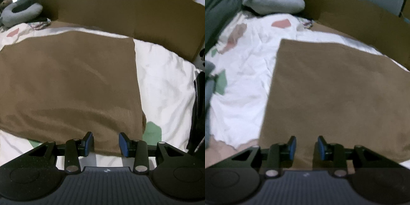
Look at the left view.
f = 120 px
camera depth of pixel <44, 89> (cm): 23
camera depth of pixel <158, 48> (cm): 31
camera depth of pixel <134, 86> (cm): 22
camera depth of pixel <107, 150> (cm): 16
